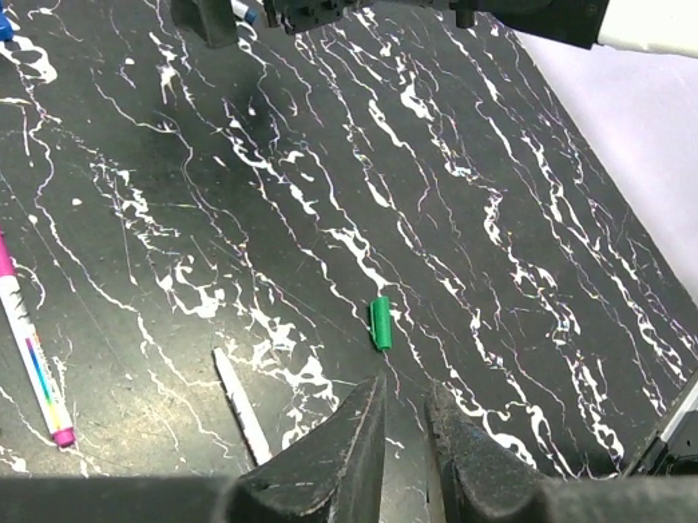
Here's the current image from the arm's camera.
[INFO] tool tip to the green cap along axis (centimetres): 18.4
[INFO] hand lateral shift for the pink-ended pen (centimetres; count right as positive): -19.5
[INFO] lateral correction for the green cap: left
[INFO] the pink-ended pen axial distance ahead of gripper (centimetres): 7.1
